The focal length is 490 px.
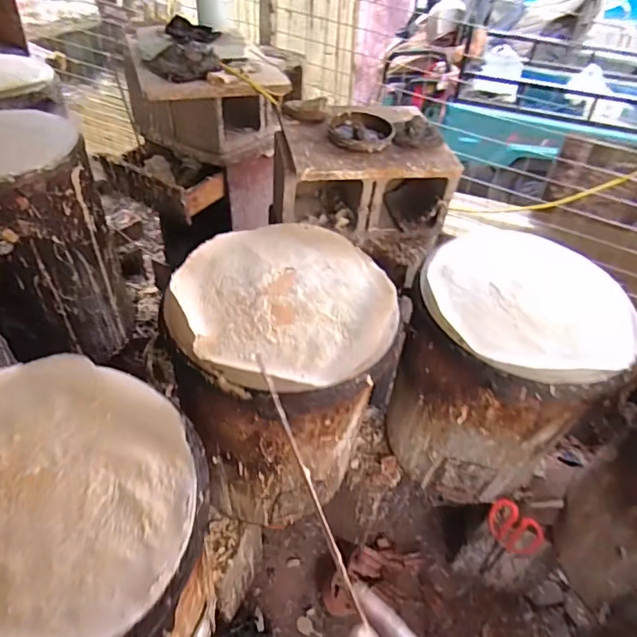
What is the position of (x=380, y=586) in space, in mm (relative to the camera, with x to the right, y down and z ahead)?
(164, 707, 1295)

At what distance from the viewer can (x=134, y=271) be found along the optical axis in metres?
1.972

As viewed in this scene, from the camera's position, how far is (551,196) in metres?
1.404

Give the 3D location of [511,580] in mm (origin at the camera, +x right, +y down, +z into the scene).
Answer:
(480, 650, 1218)

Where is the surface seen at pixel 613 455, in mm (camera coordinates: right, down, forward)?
(517, 240, 859)

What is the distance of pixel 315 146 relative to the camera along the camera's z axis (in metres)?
1.008

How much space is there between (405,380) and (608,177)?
794 millimetres

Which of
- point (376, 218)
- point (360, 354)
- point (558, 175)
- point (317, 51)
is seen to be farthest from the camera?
point (317, 51)

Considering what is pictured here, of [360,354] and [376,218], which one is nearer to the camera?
[360,354]

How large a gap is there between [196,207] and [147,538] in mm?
1007

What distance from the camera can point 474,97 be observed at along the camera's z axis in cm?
235.1

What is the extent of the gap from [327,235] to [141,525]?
1.910 ft

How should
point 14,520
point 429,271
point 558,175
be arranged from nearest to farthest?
point 14,520 → point 429,271 → point 558,175

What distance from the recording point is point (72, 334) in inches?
51.39

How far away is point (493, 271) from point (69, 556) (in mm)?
775

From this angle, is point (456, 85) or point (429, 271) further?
point (456, 85)

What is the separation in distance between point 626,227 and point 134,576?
1.418 metres

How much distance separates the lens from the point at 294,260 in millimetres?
858

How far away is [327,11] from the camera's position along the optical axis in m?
1.523

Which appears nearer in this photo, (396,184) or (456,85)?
(396,184)

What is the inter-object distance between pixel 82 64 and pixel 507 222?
189.4 cm

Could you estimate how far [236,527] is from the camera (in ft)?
3.350

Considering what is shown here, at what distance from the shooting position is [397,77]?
2382 millimetres
